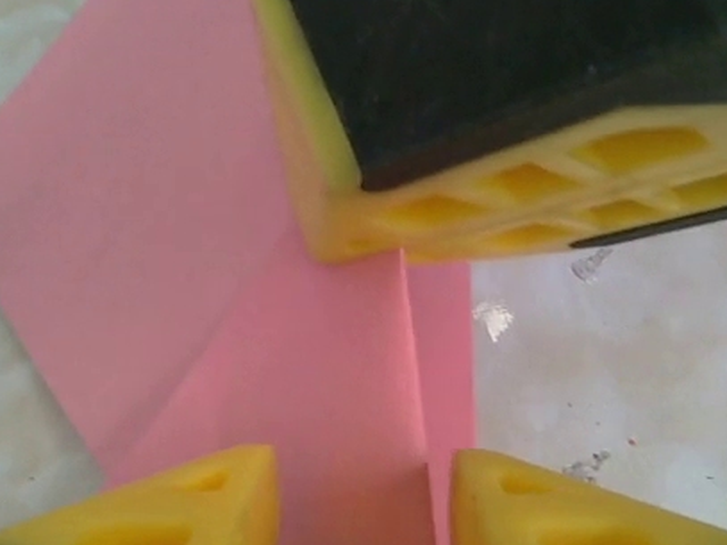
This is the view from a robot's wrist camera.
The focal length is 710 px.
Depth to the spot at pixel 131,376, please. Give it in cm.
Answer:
Roughly 15.0 cm.
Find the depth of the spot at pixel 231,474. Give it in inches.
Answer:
Roughly 3.3 in.
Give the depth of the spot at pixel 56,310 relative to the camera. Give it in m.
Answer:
Roughly 0.156 m.
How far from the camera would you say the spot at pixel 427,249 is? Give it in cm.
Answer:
Roughly 8.2 cm.
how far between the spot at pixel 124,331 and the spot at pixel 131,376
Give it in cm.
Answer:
Roughly 1.0 cm.
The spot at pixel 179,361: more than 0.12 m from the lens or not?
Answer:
Yep.
